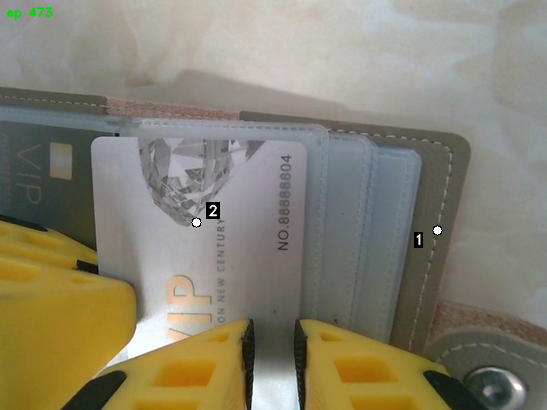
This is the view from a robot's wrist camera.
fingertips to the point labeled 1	0.051 metres
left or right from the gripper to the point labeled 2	Left
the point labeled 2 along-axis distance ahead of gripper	0.007 metres
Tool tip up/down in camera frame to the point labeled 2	Up
